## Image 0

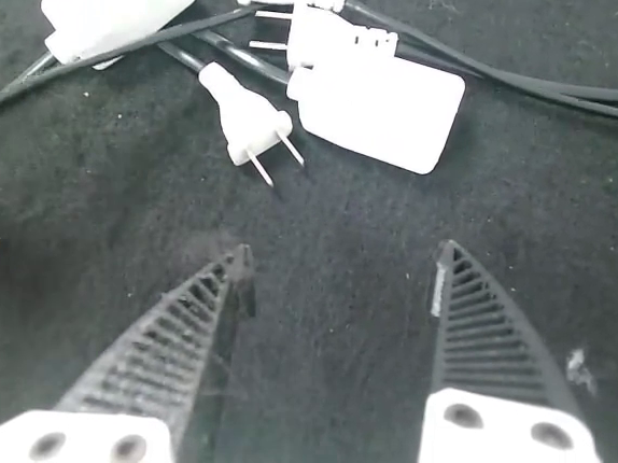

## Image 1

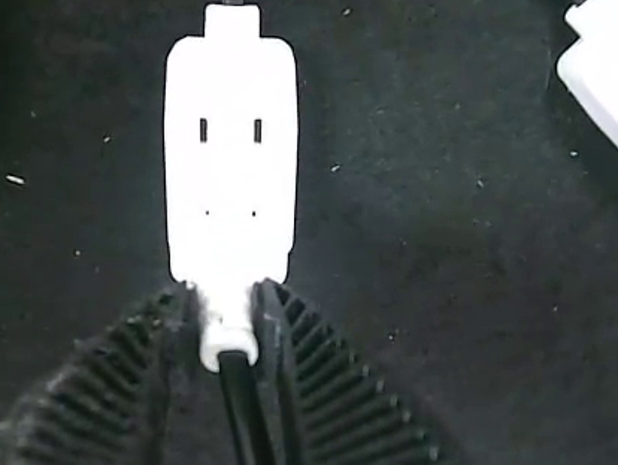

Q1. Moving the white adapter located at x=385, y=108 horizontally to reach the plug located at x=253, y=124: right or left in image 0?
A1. left

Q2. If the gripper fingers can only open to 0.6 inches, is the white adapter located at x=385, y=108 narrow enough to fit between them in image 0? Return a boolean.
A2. false

